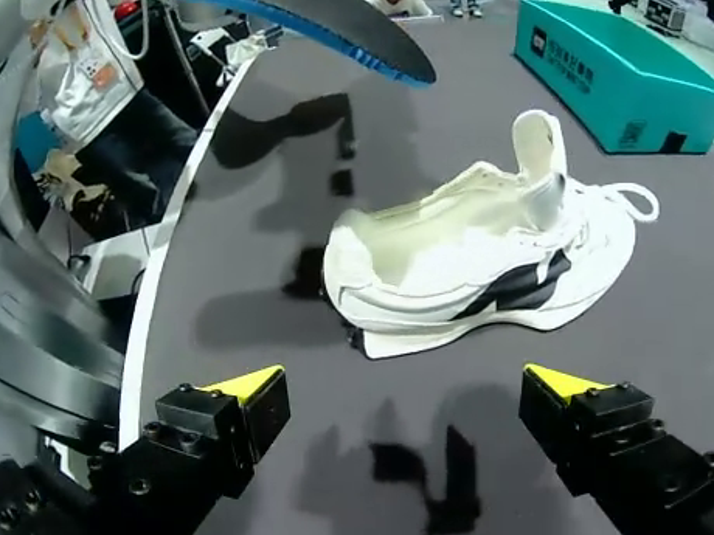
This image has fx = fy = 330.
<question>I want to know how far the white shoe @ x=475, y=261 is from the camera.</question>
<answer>About 0.192 meters from the camera.</answer>
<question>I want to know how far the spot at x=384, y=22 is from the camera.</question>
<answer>About 0.135 meters from the camera.</answer>
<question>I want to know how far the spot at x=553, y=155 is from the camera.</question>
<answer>About 0.140 meters from the camera.</answer>
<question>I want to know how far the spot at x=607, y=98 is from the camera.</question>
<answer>About 0.307 meters from the camera.</answer>
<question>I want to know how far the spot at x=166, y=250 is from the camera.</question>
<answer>About 0.392 meters from the camera.</answer>
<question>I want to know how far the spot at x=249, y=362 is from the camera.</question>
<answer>About 0.286 meters from the camera.</answer>
